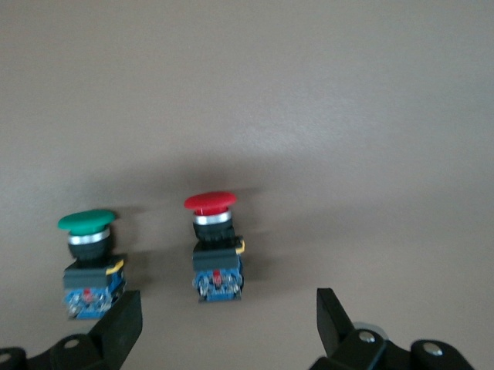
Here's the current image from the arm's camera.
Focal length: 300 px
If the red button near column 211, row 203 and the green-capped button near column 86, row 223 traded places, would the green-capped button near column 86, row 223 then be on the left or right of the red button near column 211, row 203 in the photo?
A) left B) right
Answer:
B)
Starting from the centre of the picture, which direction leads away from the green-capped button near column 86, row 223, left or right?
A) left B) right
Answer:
B)
